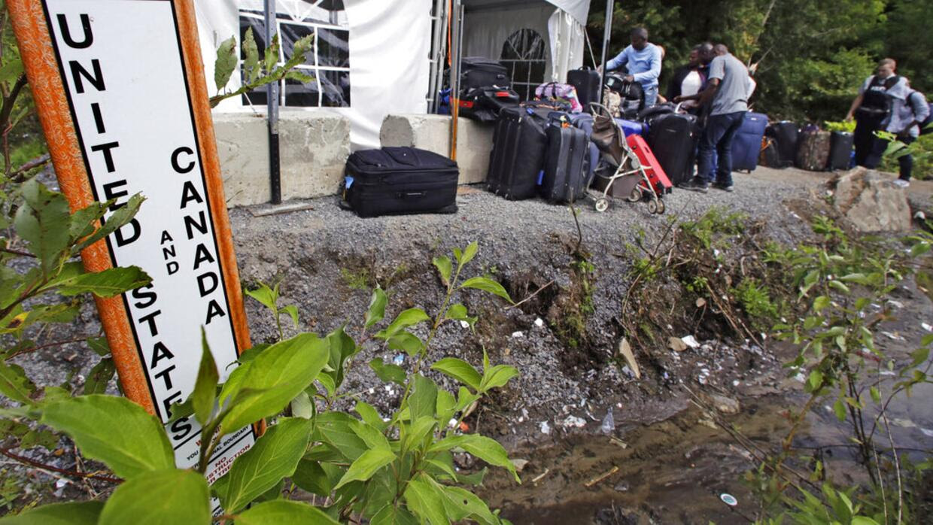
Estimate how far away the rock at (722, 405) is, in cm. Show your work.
Edge pixels: (708, 396), (740, 405)
Actual size ≈ 23.3 cm
Size in pixels = √((740 − 708)² + (405 − 396)²) = 33 px
Focal length ≈ 510 px
Distance = focal length × actual size ÷ size in pixels = 510 × 23.3 ÷ 33 = 360.1 cm
